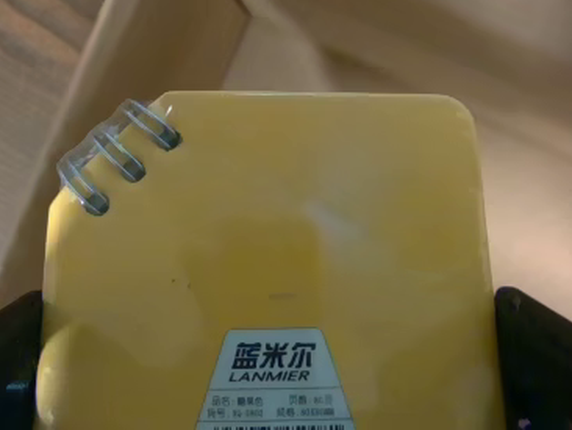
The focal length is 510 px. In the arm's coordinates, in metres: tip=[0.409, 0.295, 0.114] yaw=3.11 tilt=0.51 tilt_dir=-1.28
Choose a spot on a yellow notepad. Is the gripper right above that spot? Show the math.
Yellow notepad: at (266, 279)
Going straight down, the gripper lands at: (263, 332)
Offset right in the picture ≈ 0.003 m
Offset up in the picture ≈ 0.012 m
Picture right, in the arm's axes = (cos(yaw), sin(yaw)) = (cos(3.11), sin(3.11)) = (-1.000, 0.032)
Picture up, in the arm's axes = (-sin(yaw), cos(yaw)) = (-0.032, -1.000)
Move = offset right * picture right + offset up * picture up = 0.003 * (-1.000, 0.032) + 0.012 * (-0.032, -1.000) = (-0.003, -0.012) m
Goal = tip + move = (0.409, 0.295) + (-0.003, -0.012) = (0.406, 0.283) m
Length of the move = sqrt((-0.003)^2 + (-0.012)^2) = 0.012 m
Lined up (within 0.02 m)? 0.012 < 0.02, so yes
